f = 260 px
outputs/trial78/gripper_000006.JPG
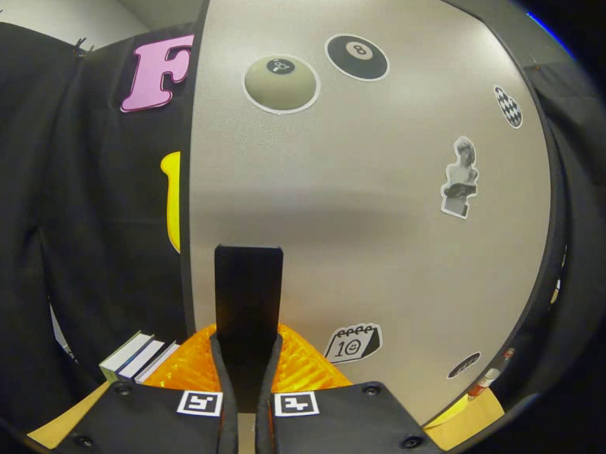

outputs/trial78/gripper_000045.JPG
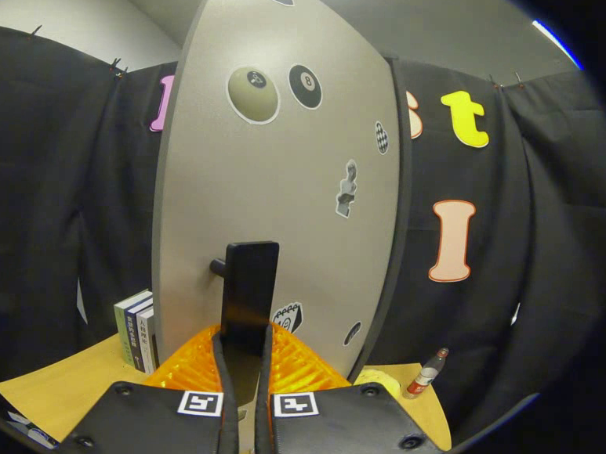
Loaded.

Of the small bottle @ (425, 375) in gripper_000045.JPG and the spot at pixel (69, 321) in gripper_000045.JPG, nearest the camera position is the small bottle @ (425, 375) in gripper_000045.JPG.
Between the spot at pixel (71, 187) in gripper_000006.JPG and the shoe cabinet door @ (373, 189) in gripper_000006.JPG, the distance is 0.802 m.
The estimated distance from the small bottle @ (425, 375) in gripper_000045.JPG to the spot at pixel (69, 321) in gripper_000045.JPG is 1.357 m.
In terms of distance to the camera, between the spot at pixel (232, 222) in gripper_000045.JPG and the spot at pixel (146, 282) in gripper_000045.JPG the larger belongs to the spot at pixel (146, 282) in gripper_000045.JPG.
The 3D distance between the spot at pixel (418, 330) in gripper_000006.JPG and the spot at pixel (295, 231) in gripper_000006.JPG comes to 0.139 m.
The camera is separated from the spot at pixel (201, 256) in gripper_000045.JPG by 0.134 m.
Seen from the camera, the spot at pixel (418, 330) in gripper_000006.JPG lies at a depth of 0.179 m.
